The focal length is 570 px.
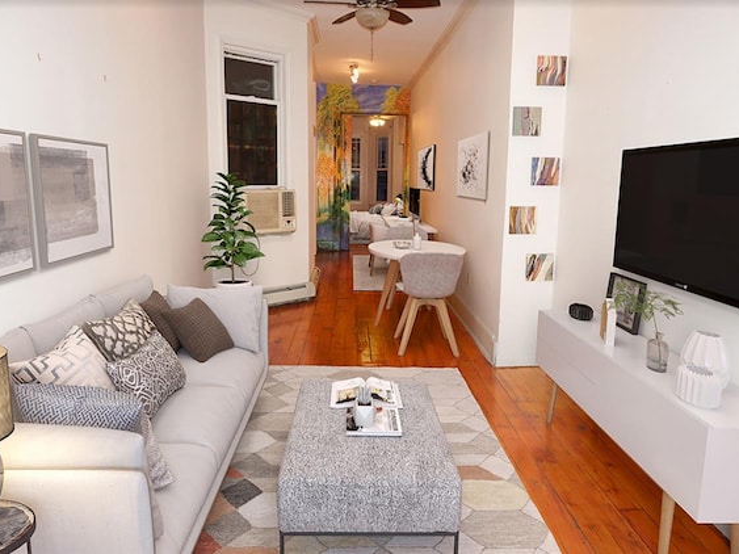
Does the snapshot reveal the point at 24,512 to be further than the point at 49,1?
No

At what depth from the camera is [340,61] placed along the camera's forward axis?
8156 millimetres

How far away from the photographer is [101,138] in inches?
120

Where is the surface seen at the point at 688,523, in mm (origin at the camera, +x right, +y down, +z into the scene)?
(1324, 1022, 2361)

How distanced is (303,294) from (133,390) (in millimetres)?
4147

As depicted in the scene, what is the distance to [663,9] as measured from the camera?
8.92ft

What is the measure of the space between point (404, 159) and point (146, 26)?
7.62 meters

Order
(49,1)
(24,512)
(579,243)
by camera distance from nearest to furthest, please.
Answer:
(24,512) → (49,1) → (579,243)

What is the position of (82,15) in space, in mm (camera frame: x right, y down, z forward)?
(-1409, -1283, 2781)

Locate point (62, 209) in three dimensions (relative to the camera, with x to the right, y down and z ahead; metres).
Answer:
(-1.41, -0.31, 2.60)

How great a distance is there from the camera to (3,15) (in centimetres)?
215

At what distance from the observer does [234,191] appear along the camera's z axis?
5002 mm

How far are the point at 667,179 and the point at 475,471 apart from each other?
162 cm

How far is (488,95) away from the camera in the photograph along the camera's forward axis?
458 centimetres

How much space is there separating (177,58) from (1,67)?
2502 millimetres

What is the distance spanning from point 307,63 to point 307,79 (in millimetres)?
157

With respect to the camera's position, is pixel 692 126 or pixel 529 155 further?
pixel 529 155

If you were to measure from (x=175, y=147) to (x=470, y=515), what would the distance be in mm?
3409

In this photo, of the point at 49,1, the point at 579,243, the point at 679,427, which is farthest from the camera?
the point at 579,243

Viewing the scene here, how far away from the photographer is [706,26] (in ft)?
7.84

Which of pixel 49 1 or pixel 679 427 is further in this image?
pixel 49 1

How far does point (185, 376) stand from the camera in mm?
2749

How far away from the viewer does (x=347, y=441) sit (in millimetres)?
2180
